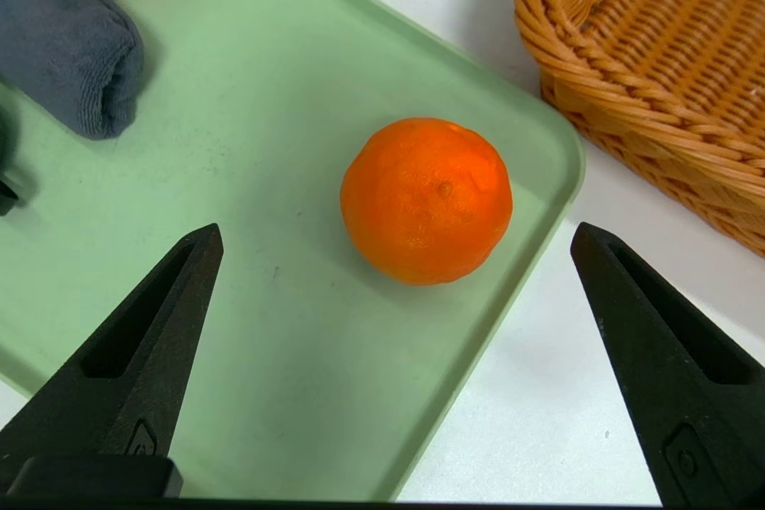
Between the rolled grey towel and the orange, what's closest to the camera? -> The orange.
More than 1.7 inches wide: is that true of the orange? Return a boolean. -> True
distance from the orange at column 426, row 201 to the green tray at column 268, row 367? -> 4.7 inches.
